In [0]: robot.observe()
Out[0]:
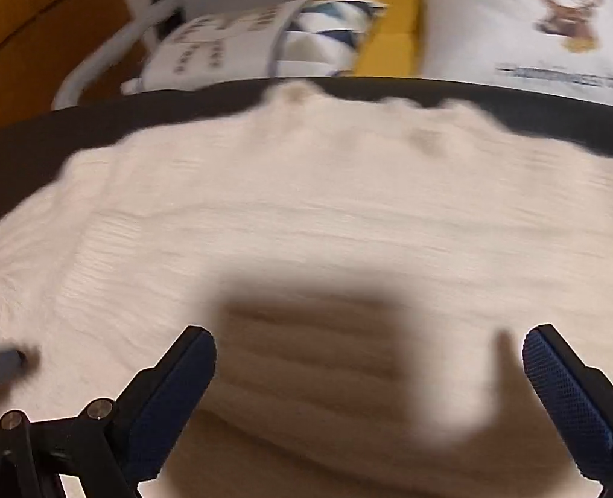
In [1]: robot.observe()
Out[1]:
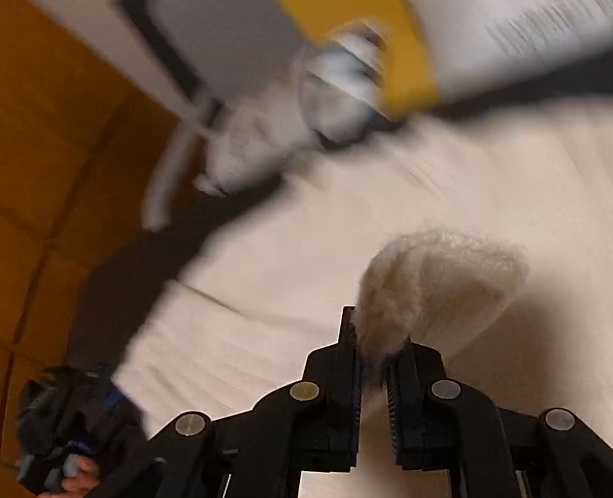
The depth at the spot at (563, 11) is 0.366 meters.
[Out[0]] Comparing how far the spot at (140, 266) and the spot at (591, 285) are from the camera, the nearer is the spot at (591, 285).
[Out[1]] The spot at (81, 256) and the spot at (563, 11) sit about 1.470 meters from each other.
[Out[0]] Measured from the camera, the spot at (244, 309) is 0.159 meters away.
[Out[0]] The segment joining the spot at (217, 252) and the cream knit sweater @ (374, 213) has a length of 0.077 meters.
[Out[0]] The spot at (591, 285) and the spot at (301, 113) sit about 0.192 meters from each other.
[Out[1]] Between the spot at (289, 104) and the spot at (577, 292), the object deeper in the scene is the spot at (289, 104).
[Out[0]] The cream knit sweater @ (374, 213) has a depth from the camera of 0.172 meters.
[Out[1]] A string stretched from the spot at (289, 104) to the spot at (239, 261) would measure 0.470 meters.
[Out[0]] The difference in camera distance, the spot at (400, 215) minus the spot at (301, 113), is -0.062 meters.
